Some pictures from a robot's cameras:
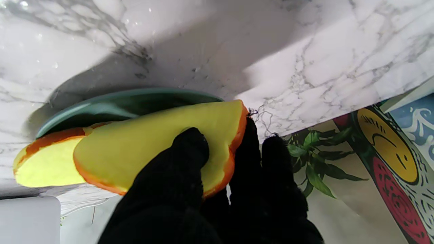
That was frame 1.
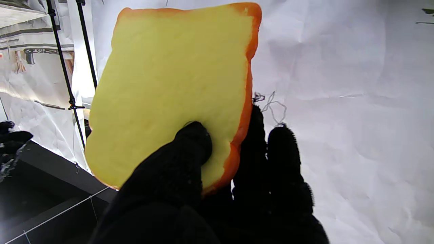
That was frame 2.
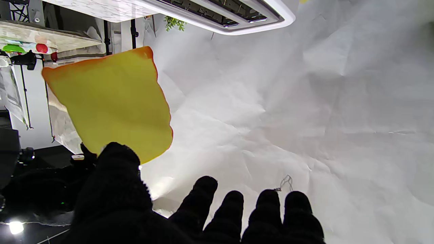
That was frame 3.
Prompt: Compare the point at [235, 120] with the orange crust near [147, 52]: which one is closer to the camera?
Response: The nearer one is the orange crust near [147, 52].

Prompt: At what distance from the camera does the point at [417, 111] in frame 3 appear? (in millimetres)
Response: Looks like 528 mm.

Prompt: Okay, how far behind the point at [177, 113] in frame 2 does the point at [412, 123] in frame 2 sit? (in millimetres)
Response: Roughly 396 mm.

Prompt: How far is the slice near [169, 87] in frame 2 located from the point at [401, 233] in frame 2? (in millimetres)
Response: 821 mm

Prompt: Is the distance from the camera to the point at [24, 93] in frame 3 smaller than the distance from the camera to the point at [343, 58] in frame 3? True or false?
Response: false

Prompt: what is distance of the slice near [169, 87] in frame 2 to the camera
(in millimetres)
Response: The camera is 118 mm from the slice near [169, 87] in frame 2.

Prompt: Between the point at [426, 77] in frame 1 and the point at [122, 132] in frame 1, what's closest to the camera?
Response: The point at [122, 132] in frame 1, I think.

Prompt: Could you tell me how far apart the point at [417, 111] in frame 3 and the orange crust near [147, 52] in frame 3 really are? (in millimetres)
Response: About 739 mm, straight-line.

